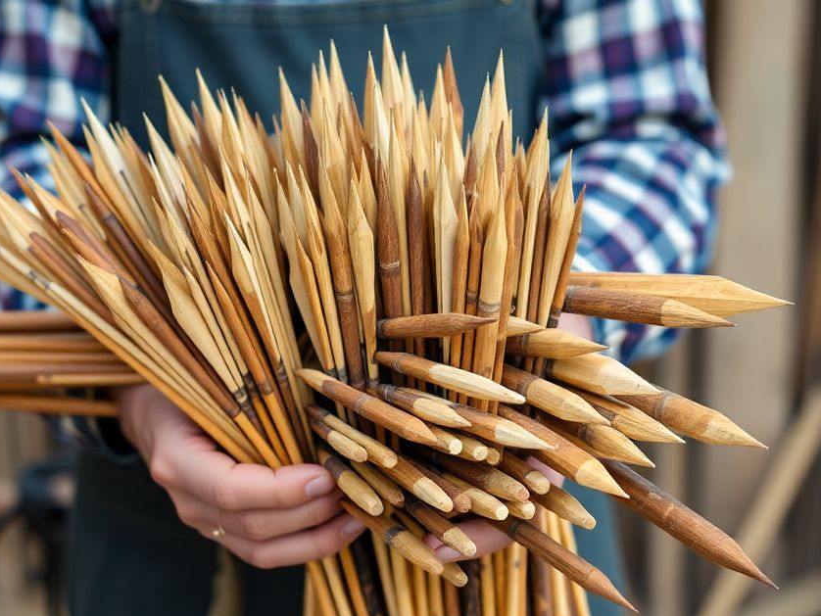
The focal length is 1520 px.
**Question:** Compute the depth of the black cord in camera coordinates. [metres] No need to be exact. Just the number.
**Answer:** 1.3

**Question:** Compute the depth of the wooden shaft near [683, 290] in camera coordinates. [metres] No need to be exact. Just the number.
**Answer:** 0.8

**Question:** Compute the depth of the wooden dowel near [760, 524] in camera coordinates. [metres] No need to be exact. Just the number.
**Answer:** 1.8

**Question:** Compute the depth of the leaning wooden beam near [787, 614] in camera coordinates. [metres] No need to be exact. Just the number.
**Answer:** 1.9

